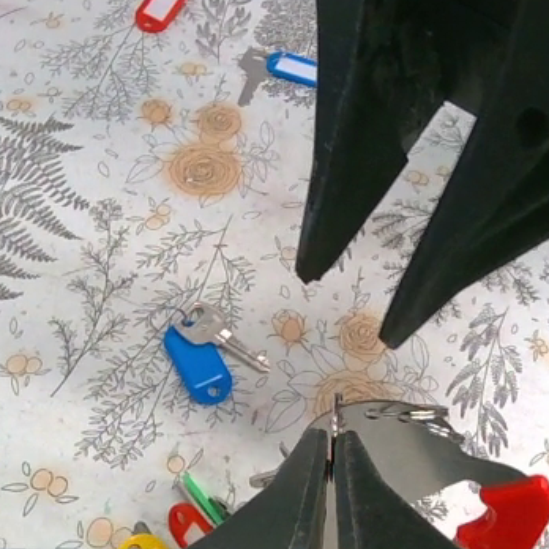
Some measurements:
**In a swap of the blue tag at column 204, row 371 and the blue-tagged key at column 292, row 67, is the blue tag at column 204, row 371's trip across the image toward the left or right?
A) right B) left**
A

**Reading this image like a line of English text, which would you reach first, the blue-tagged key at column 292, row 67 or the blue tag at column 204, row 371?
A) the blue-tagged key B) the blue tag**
B

